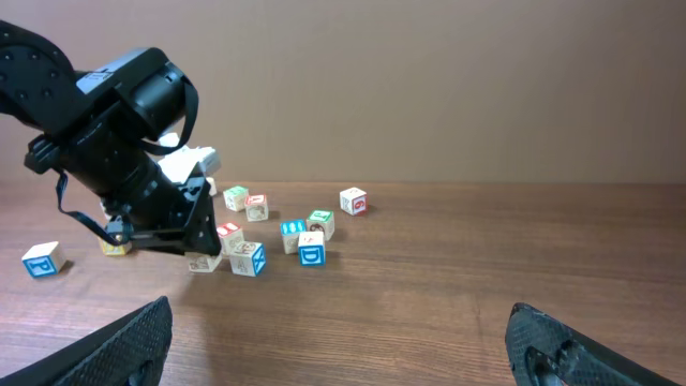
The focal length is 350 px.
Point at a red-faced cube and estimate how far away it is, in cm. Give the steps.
Position in the image: (354, 196)
Edge pixels: (353, 188), (353, 214)
Span in the image = 214 − 188 = 26 px
True span ≈ 4.0 cm
Distance from the camera = focal length × true span / span in the image = 350 × 4.0 / 26 = 53.8 cm
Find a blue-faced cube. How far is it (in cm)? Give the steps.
Position in the image: (311, 241)
Edge pixels: (311, 232), (311, 265)
Span in the image = 265 − 232 = 33 px
True span ≈ 3.9 cm
Distance from the camera = focal length × true span / span in the image = 350 × 3.9 / 33 = 41.4 cm
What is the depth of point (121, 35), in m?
0.591
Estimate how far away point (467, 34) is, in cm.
51.3
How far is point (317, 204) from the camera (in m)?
0.564
